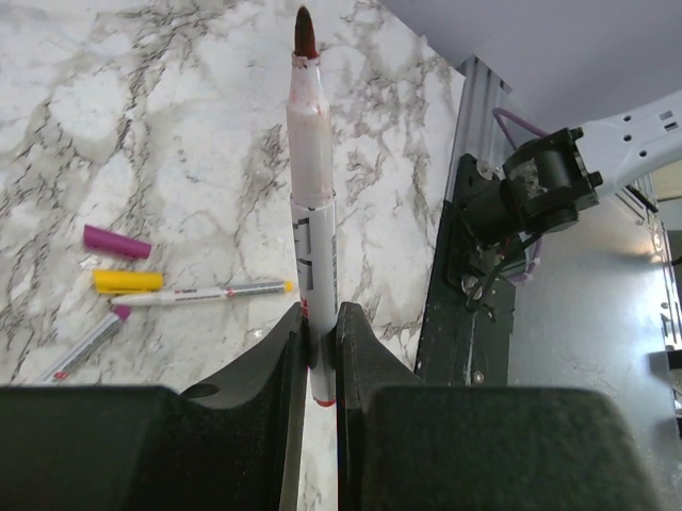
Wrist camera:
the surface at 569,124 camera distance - 68.9 centimeters
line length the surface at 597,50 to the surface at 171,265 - 64.2 centimeters
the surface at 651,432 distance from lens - 58.0 centimeters
